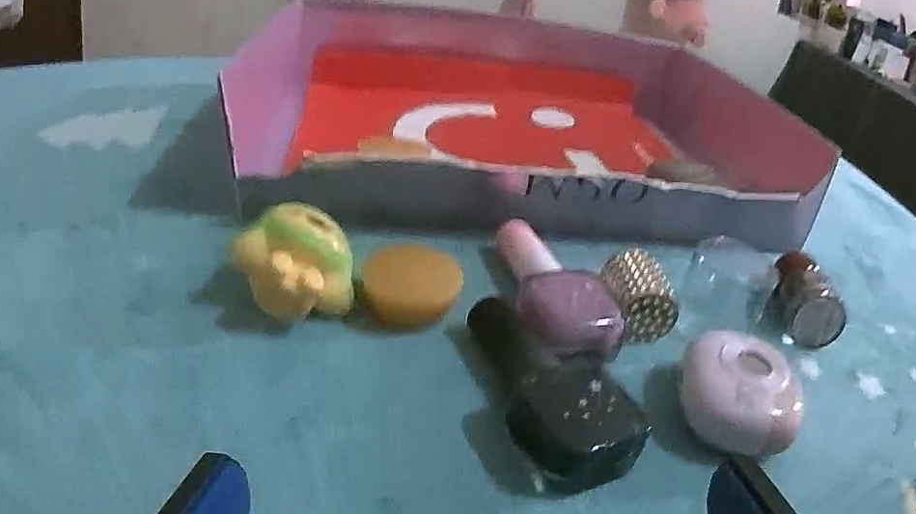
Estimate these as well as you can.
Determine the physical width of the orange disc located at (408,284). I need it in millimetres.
I'd put it at 37 millimetres.
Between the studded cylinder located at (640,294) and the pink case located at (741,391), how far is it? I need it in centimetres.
Estimated: 5.7 centimetres.
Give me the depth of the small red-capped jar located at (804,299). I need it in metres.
Roughly 0.236 metres from the viewpoint.
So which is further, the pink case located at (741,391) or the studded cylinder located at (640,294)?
The studded cylinder is more distant.
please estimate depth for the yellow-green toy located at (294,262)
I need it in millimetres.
The depth is 194 millimetres.
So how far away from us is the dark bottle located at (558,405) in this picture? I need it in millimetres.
167 millimetres, roughly.
